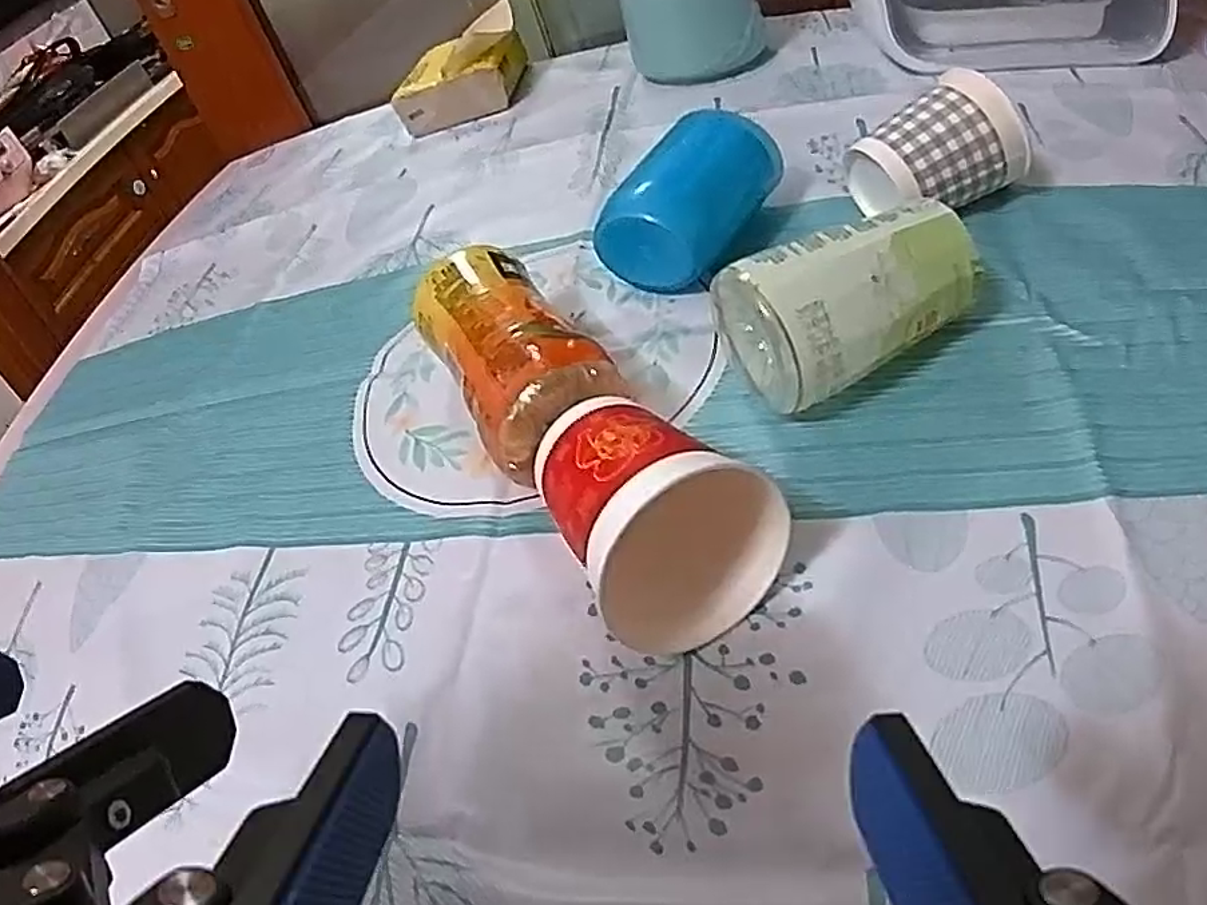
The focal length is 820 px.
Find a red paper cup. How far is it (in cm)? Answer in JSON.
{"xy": [677, 534], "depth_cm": 25.7}
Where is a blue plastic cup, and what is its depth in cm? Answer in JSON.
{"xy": [670, 226], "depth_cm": 37.8}
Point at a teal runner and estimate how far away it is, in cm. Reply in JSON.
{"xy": [1152, 340], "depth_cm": 30.9}
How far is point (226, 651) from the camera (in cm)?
34.3
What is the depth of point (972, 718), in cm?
23.7
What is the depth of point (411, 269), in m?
0.52
